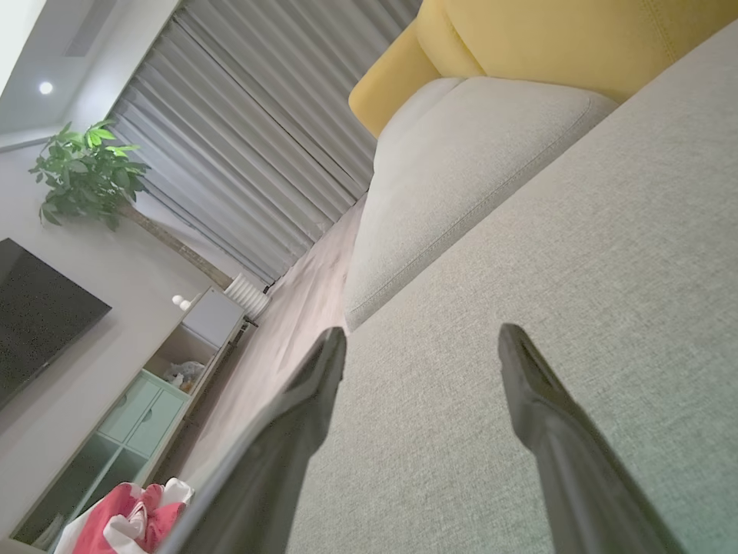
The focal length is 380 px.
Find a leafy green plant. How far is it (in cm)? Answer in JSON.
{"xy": [85, 173], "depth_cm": 257.3}
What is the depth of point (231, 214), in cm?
370.7
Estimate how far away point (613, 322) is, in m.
0.20
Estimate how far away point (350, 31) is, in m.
3.02
